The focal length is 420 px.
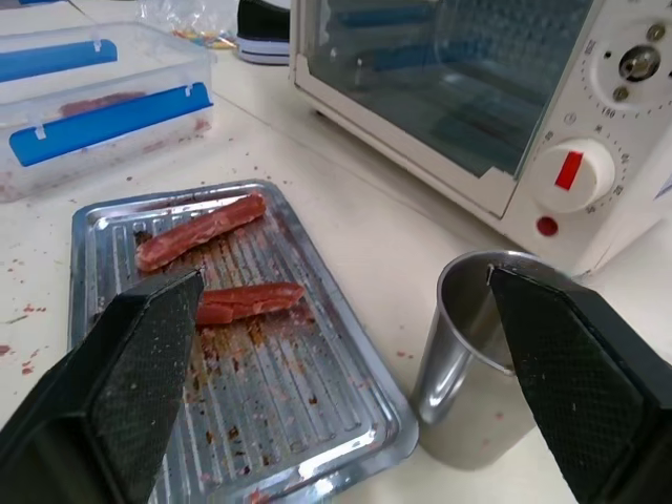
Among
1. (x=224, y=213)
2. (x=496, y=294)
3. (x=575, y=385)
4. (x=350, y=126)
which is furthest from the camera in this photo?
(x=350, y=126)

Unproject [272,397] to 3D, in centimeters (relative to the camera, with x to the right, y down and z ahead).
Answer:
(-2.7, 7.2, 19.8)

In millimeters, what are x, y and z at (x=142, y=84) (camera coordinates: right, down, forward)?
(-144, -126, 317)

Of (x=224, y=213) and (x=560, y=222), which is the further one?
(x=224, y=213)

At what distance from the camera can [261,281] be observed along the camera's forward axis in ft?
0.831

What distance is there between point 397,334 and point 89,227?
0.694 feet

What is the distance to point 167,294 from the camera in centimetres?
7.8

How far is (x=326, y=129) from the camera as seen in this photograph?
423 millimetres

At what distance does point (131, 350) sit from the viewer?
0.064m

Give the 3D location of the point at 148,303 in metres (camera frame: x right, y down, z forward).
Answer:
(-0.031, 0.010, 0.071)

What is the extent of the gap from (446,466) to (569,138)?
0.179 m

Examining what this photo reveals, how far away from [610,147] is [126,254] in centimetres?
28.1

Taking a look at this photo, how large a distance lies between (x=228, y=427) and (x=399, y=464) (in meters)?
0.079

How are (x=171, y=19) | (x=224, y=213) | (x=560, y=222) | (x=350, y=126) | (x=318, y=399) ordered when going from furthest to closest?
(x=171, y=19) > (x=350, y=126) > (x=224, y=213) > (x=560, y=222) > (x=318, y=399)

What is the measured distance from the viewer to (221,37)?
0.598 m

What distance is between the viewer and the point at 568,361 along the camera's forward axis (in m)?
0.070

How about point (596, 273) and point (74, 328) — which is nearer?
point (74, 328)

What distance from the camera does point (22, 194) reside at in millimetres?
298

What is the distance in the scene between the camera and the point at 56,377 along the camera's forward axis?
2.30 inches

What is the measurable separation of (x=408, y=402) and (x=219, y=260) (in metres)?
0.144

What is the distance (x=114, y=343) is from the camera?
0.063m

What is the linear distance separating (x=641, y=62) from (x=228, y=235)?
0.801 feet
